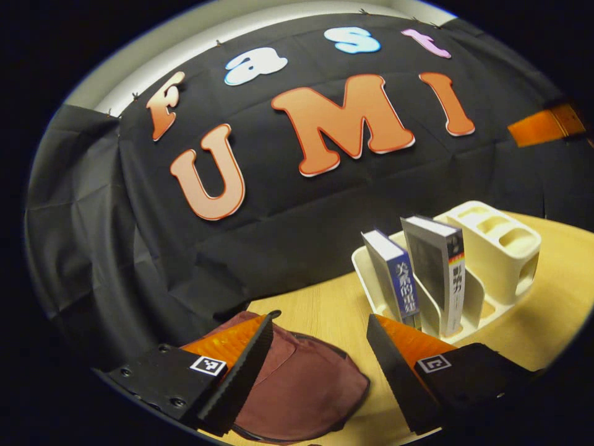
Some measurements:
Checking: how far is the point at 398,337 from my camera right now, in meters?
~0.086 m.
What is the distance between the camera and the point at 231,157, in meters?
~0.444 m.
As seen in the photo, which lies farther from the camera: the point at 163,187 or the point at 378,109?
The point at 163,187.
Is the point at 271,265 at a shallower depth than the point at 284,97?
No.
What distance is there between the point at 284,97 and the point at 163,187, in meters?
~0.446 m.
